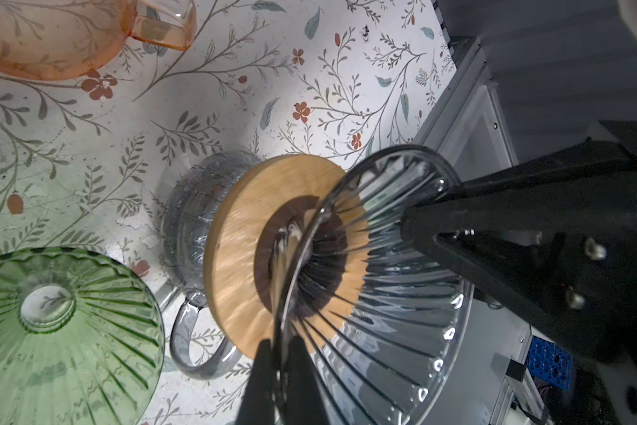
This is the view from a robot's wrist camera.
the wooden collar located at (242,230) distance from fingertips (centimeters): 6
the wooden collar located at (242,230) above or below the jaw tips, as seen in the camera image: above
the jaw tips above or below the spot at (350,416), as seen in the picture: above
